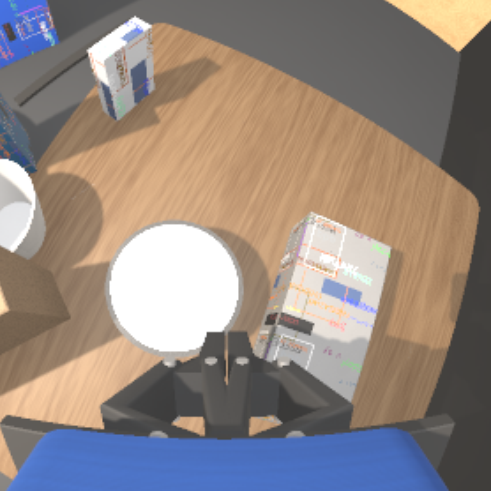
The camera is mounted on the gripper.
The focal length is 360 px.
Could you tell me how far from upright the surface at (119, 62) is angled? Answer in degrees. 1 deg.
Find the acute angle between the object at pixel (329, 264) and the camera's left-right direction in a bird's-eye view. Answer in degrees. 71 deg.
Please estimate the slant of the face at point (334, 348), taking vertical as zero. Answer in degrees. 90 deg.
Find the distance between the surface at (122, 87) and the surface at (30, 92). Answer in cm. 10.0 cm.
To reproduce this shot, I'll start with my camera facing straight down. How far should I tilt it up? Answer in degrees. 17 deg.
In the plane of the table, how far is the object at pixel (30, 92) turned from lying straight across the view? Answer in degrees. 47 deg.
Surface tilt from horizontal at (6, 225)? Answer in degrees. 0 deg.
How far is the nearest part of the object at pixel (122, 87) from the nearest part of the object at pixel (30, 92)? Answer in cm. 6.2 cm.
